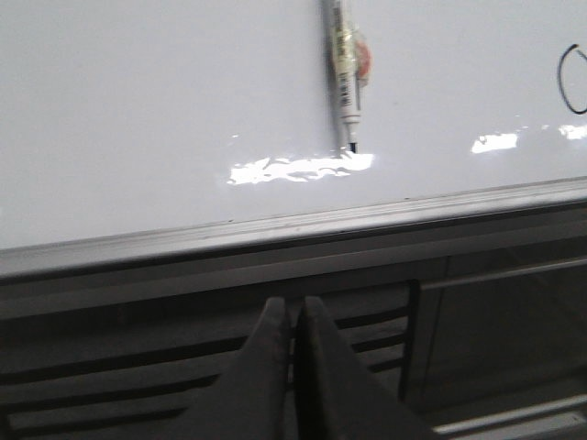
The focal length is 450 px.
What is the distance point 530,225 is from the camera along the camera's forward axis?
394 millimetres

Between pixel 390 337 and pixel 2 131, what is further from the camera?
pixel 390 337

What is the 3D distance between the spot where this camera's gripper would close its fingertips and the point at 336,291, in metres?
0.311

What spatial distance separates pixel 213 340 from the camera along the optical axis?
41.2cm

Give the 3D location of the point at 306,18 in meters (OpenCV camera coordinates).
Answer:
(0.009, -0.135, 0.335)

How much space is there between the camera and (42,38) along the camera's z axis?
303 mm

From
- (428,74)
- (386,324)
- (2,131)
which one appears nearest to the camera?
(2,131)

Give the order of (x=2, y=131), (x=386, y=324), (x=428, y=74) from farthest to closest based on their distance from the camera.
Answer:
(x=386, y=324) > (x=428, y=74) > (x=2, y=131)

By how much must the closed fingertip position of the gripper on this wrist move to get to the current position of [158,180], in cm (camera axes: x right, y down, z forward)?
(-9.5, -4.8, 20.1)

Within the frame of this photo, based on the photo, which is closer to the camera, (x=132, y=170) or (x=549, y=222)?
(x=132, y=170)

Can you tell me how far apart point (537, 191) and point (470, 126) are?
77 millimetres

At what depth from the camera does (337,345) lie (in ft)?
0.293

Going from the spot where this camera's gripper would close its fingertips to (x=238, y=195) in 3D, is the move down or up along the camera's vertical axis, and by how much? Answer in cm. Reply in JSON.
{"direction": "up", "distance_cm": 3.7}

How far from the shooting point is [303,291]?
0.411m

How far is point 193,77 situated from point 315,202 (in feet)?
0.410

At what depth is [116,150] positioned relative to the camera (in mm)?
312

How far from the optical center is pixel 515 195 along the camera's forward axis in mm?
363

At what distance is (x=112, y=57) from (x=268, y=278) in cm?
20.4

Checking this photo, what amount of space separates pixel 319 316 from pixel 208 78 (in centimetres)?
25.8

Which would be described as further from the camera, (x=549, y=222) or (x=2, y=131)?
(x=549, y=222)

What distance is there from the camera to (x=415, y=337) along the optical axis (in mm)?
479

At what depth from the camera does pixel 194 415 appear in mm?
66

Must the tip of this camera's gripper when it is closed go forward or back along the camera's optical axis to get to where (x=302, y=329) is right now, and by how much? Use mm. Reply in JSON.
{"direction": "back", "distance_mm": 19}

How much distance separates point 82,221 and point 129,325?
119 mm

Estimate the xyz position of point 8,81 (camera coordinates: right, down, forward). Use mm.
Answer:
(-187, -79, 299)

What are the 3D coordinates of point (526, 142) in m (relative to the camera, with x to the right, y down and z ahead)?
(0.188, -0.048, 0.368)

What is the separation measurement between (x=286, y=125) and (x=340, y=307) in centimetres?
18.9
